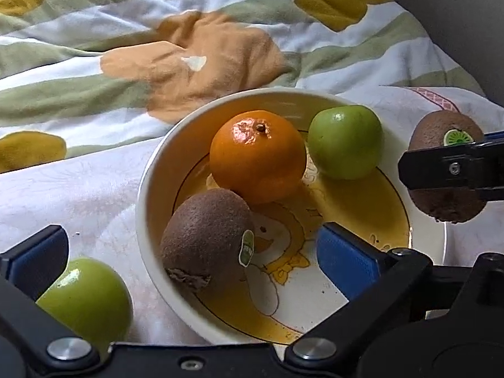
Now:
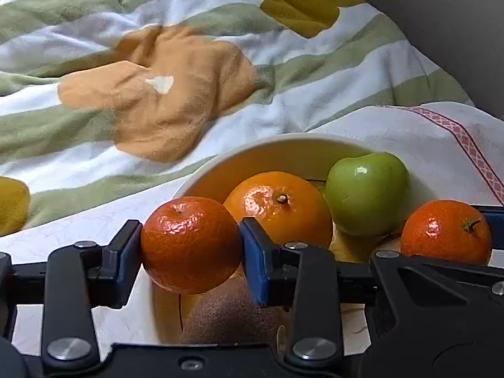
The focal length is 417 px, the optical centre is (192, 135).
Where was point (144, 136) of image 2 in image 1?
[174, 106]
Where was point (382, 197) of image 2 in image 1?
[353, 140]
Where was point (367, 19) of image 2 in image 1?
[392, 17]
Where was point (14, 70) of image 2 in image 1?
[62, 43]
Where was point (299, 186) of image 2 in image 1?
[278, 121]
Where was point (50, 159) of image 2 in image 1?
[88, 120]
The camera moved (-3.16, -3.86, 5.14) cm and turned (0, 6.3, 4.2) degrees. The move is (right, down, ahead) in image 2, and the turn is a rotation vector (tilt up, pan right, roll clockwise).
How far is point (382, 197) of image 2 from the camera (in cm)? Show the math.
In image 1: (353, 140)
Lens distortion: too large to triangulate
Depth ≈ 21.8 cm
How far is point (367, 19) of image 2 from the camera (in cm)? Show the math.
In image 1: (392, 17)
Lens distortion: too large to triangulate
Depth ≈ 66.1 cm
